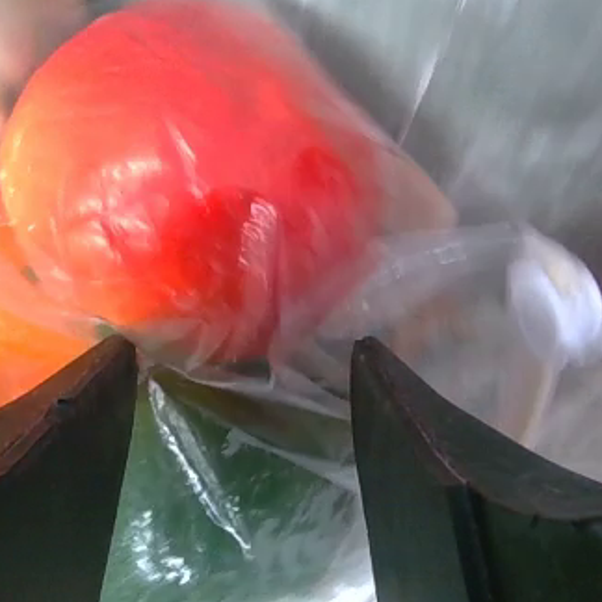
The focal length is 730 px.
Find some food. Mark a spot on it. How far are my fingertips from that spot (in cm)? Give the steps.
Where the fingertips would meet: at (239, 353), depth ≈ 14.9 cm
Food: at (190, 190), depth ≈ 13.9 cm
Forward = object depth - fingertip depth = 13.9 - 14.9 = -1.0 cm
Right of the fingertips ≈ -0.9 cm
Down from the fingertips ≈ -3.2 cm
Total distance = √(forward² + right² + down²) = √((-1.0)² + (-0.9)² + (-3.2)²) = 3.5 cm
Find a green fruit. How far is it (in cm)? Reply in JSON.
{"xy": [227, 534], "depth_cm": 16.2}
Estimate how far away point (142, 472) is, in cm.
15.7
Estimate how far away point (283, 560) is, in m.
0.167
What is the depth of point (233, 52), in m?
0.150
